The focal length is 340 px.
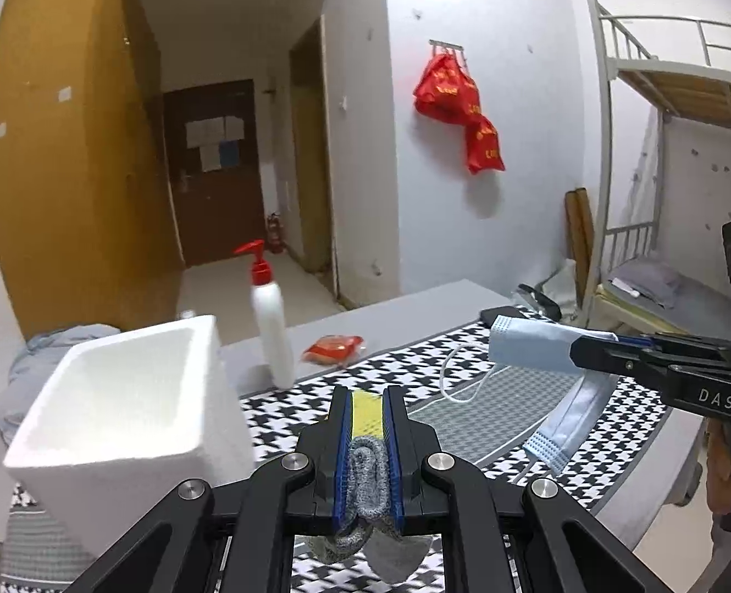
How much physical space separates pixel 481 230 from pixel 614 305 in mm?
793

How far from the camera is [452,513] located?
0.203 ft

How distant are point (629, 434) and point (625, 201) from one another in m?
2.173

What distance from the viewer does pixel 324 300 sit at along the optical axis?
2.518m

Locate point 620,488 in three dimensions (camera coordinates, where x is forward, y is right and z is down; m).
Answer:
(0.233, 0.267, 0.197)

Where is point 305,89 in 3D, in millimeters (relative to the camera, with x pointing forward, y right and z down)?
(2379, -488, -1711)

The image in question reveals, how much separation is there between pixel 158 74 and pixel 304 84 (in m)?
1.710

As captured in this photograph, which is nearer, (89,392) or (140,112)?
(89,392)

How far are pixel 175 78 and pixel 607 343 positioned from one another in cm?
413.1

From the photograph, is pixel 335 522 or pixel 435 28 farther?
pixel 435 28

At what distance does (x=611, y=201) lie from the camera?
5.962 ft

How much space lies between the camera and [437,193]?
1503 mm

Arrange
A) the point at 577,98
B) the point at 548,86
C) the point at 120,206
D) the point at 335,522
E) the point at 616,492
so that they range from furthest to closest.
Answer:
1. the point at 577,98
2. the point at 548,86
3. the point at 120,206
4. the point at 616,492
5. the point at 335,522

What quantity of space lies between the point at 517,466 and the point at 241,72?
4.095 meters

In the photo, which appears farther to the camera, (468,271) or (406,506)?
(468,271)

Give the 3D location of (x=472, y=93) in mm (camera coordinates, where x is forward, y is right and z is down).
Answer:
(1264, 478, -916)

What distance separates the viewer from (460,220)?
161.6 cm

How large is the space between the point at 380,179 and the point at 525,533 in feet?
5.229

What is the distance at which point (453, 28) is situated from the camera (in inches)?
47.65

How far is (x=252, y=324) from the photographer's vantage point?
7.326ft

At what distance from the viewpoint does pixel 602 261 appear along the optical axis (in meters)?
1.366

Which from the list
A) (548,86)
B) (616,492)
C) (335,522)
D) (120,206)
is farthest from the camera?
(548,86)

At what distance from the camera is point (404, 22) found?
1121 millimetres
